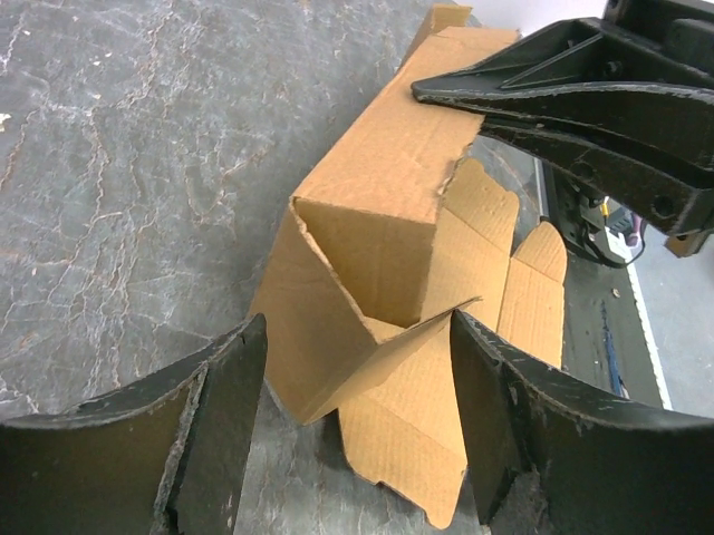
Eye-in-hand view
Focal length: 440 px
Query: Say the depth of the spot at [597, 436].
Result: That's 5.7 centimetres.
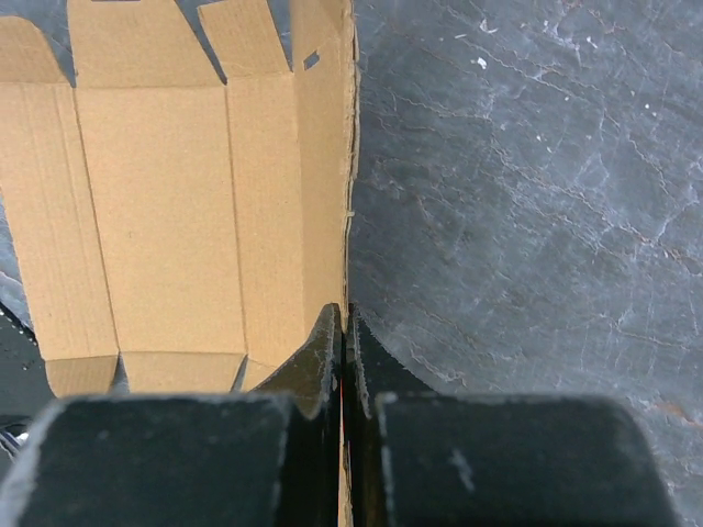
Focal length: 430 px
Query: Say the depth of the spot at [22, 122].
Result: That's 24.3 centimetres.
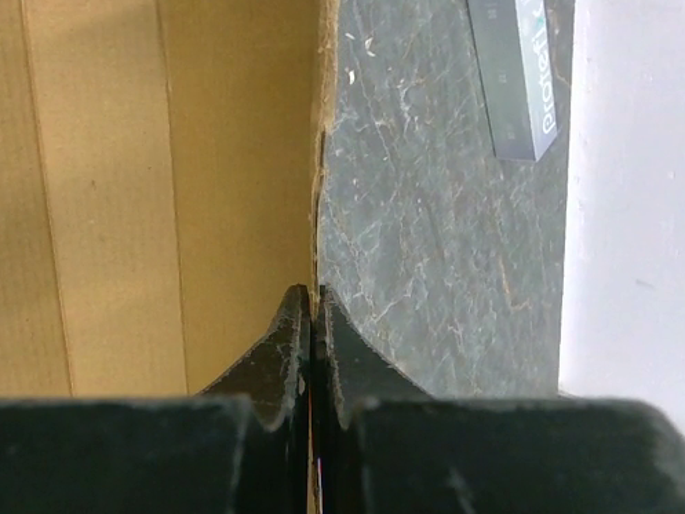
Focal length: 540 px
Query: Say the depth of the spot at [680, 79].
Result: That's 53.4 centimetres.
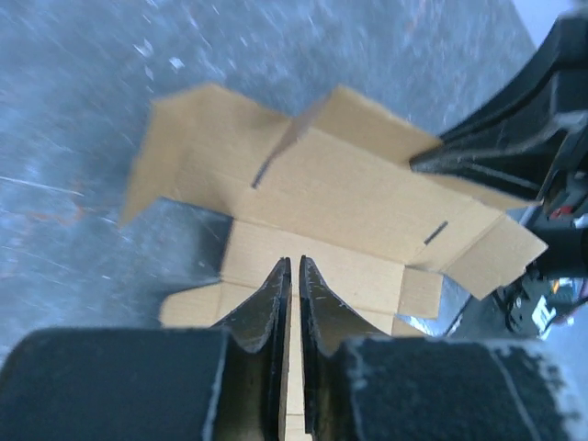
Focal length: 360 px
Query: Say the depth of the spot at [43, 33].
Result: That's 23.7 centimetres.
